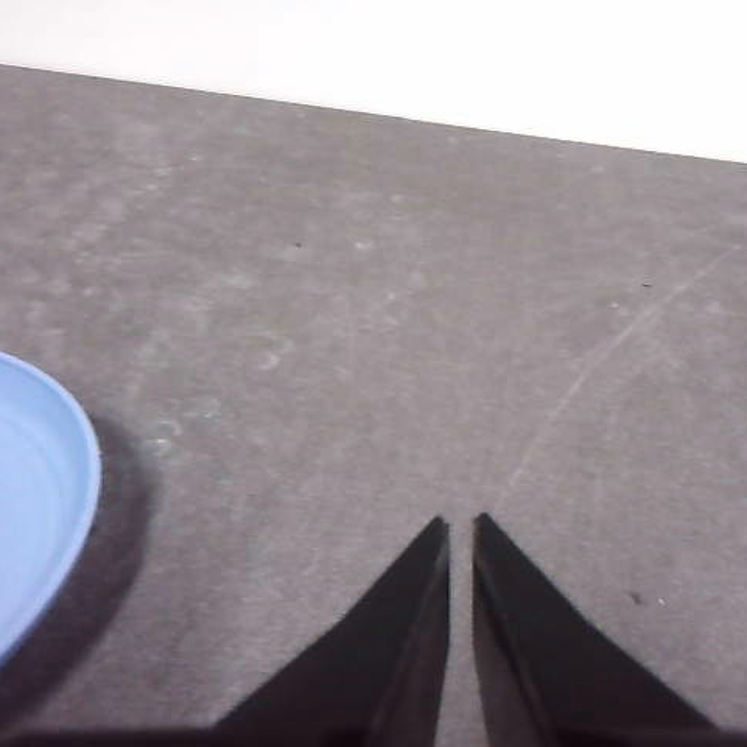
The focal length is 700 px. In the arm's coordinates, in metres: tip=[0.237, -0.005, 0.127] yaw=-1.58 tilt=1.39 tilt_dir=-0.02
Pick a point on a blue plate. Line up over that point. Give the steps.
Blue plate: at (25, 452)
Where the gripper would land: below the picture
Error right in the picture ≈ -0.154 m
Error up in the picture ≈ 0.117 m
Picture right, in the arm's axes = (cos(yaw), sin(yaw)) = (cos(-1.58), sin(-1.58)) = (-0.009, -1.000)
Picture up, in the arm's axes = (-sin(yaw), cos(yaw)) = (1.000, -0.009)
Move = error right · picture right + error up · picture up = -0.154 · (-0.009, -1.000) + 0.117 · (1.000, -0.009) = (0.118, 0.153) m
Target = tip + move = (0.237, -0.005) + (0.118, 0.153) = (0.355, 0.148) m
Length of the move = √(0.118² + 0.153²) = 0.193 m
Lined up before moving (within 0.02 m)? 0.193 ≥ 0.02, so no
